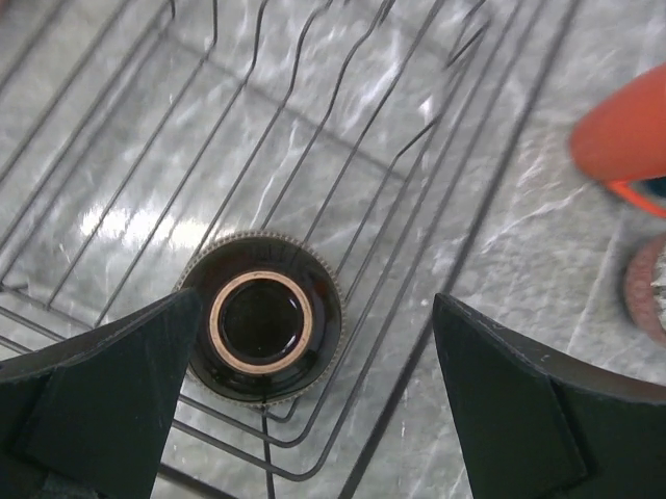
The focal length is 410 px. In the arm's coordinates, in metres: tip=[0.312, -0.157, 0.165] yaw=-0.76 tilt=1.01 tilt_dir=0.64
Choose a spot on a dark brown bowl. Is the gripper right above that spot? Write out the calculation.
Dark brown bowl: at (261, 330)
Going straight down, the gripper lands at: (288, 298)
Error right in the picture ≈ -0.013 m
Error up in the picture ≈ -0.017 m
Picture right, in the arm's axes = (cos(yaw), sin(yaw)) = (cos(-0.76), sin(-0.76)) = (0.725, -0.689)
Picture up, in the arm's axes = (-sin(yaw), cos(yaw)) = (0.689, 0.725)
Move = error right × picture right + error up × picture up = -0.013 × (0.725, -0.689) + (-0.017) × (0.689, 0.725) = (-0.021, -0.003) m
New position = tip + move = (0.312, -0.157) + (-0.021, -0.003) = (0.291, -0.160) m
Distance to move = √((-0.021)² + (-0.003)²) = 0.021 m
Lined up (within 0.02 m)? 0.021 ≥ 0.02, so no
